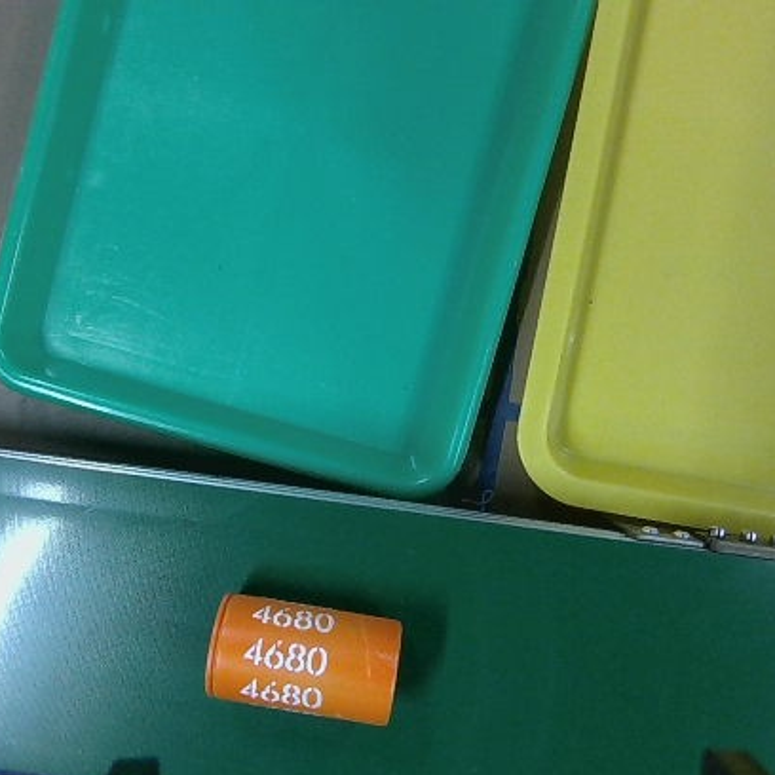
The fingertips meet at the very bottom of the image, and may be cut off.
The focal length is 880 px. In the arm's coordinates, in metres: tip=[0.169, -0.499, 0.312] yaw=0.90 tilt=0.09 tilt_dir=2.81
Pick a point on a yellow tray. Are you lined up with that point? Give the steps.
Yellow tray: pixel (749, 350)
Going straight down, the gripper lands at: (404, 568)
Gap right in the image ≈ 0.183 m
Gap up in the image ≈ 0.101 m
Image right, in the arm's axes = (cos(yaw), sin(yaw)) = (cos(0.90), sin(0.90)) = (0.622, 0.783)
Image up, in the arm's axes = (-sin(yaw), cos(yaw)) = (-0.783, 0.622)
Move = gap right × image right + gap up × image up = 0.183 × (0.622, 0.783) + 0.101 × (-0.783, 0.622) = (0.035, 0.206) m
New position = tip + move = (0.169, -0.499) + (0.035, 0.206) = (0.204, -0.293) m
Distance to move = √(0.035² + 0.206²) = 0.209 m
Lined up (within 0.02 m)? 0.209 ≥ 0.02, so no
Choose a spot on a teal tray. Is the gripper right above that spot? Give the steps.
Teal tray: pixel (272, 213)
Going straight down, the gripper lands at: (404, 568)
Gap right in the image ≈ -0.063 m
Gap up in the image ≈ 0.178 m
Image right, in the arm's axes = (cos(yaw), sin(yaw)) = (cos(0.90), sin(0.90)) = (0.622, 0.783)
Image up, in the arm's axes = (-sin(yaw), cos(yaw)) = (-0.783, 0.622)
Move = gap right × image right + gap up × image up = -0.063 × (0.622, 0.783) + 0.178 × (-0.783, 0.622) = (-0.179, 0.061) m
New position = tip + move = (0.169, -0.499) + (-0.179, 0.061) = (-0.010, -0.438) m
Distance to move = √((-0.179)² + 0.061²) = 0.189 m
Lined up (within 0.02 m)? 0.189 ≥ 0.02, so no
